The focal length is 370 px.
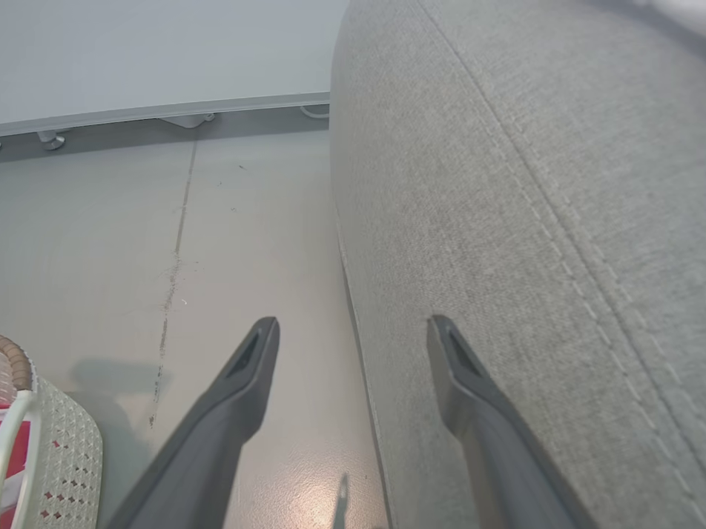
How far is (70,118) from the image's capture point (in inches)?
22.56

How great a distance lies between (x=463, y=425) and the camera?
0.078 metres

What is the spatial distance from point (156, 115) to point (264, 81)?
0.193m

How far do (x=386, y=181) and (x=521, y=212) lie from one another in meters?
0.085

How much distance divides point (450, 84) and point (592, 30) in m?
0.053

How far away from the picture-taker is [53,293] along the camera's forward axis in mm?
467

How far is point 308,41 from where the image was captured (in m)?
0.570

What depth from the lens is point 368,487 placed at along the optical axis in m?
0.349

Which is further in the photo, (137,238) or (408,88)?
(137,238)

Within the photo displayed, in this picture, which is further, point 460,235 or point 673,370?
point 460,235

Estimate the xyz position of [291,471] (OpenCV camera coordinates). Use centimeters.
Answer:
(-6.0, 20.3, 35.4)

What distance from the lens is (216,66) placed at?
56.6cm

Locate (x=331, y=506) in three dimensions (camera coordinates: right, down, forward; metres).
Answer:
(-0.020, 0.226, 0.337)

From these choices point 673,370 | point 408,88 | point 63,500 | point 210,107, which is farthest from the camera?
point 210,107

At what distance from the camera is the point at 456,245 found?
5.23 inches

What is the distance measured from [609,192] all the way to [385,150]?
0.110 meters

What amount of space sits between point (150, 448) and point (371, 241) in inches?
13.08

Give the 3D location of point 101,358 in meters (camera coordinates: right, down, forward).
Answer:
(-0.295, 0.111, 0.416)

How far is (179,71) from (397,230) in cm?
56.3

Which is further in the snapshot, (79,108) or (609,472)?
(79,108)

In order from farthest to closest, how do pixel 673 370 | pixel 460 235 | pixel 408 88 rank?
pixel 408 88, pixel 460 235, pixel 673 370

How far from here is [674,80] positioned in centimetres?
11.0

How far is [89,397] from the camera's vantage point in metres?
0.390
